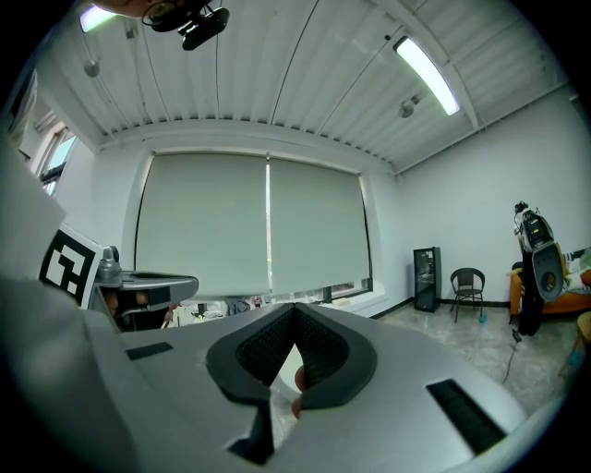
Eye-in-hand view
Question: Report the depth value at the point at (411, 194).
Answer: 7.1 ft

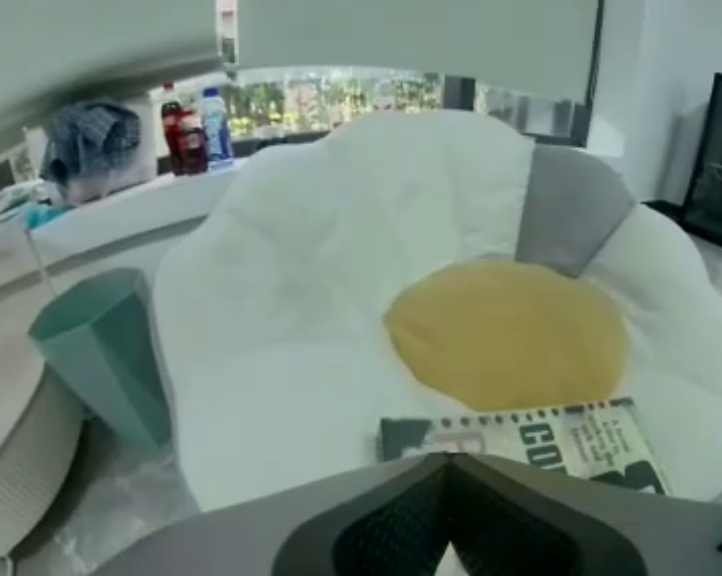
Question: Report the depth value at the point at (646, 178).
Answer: 4.6 ft

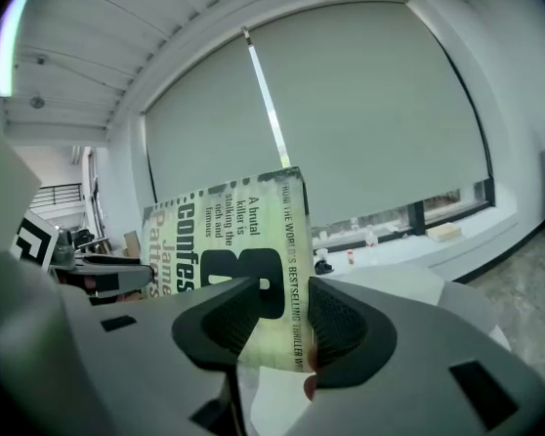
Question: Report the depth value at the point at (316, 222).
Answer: 3.3 ft

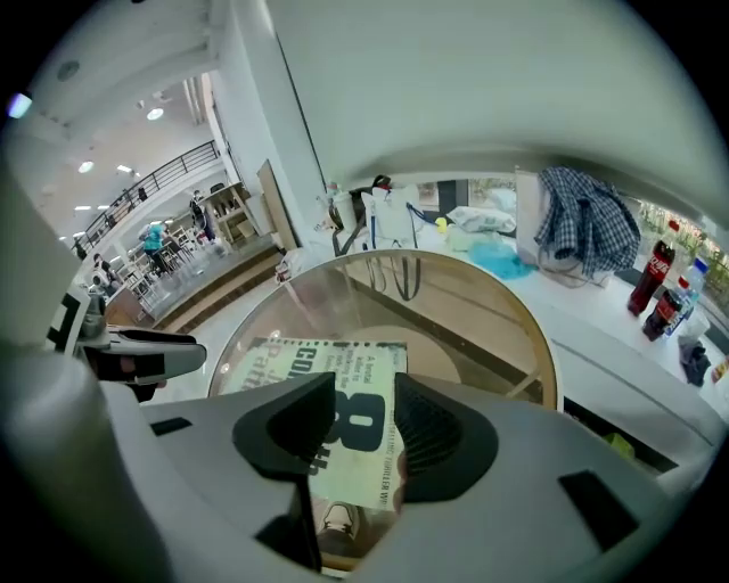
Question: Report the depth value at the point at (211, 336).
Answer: 4.2 ft

